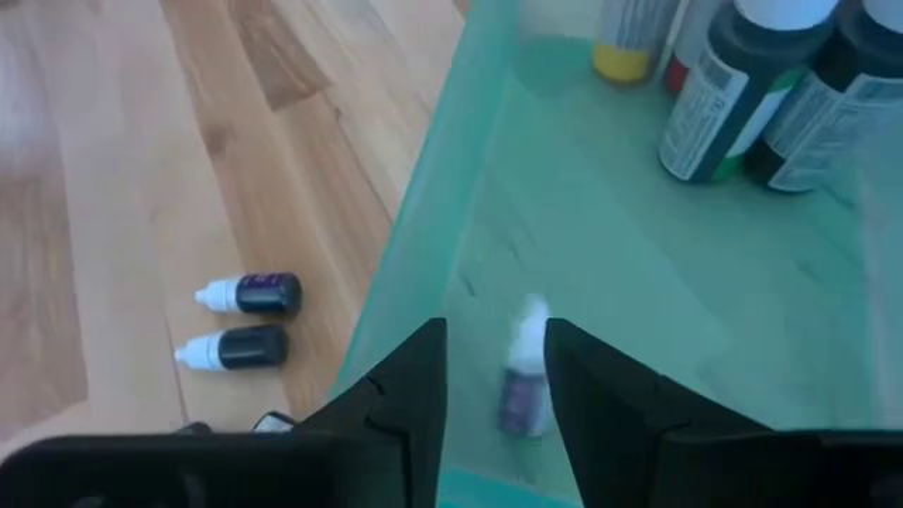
Would carrying the white cap located at (779, 20) to the dark bottle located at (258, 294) move it farther from the camera or closer to the camera?
[A] closer [B] farther
Answer:
[B] farther
in the frame, does the dark bottle sit left or right of the green tray located at (728, 277)?
[A] right [B] left
Answer:
[B] left
Toward the dark bottle: must the white cap located at (779, 20) shift left or right in the frame?
[A] right [B] left
Answer:
[B] left
Relative to where the dark bottle is in the frame, is the white cap located at (779, 20) up or down?
[A] up [B] down
Answer:
[A] up
Fingers open to 4 cm. Is the dark bottle too wide for them?
[A] No [B] Yes
Answer:
[A] No
Up or down: where is the white cap located at (779, 20) in the image relative to the green tray located at (728, 277)?
[A] up [B] down
Answer:
[A] up
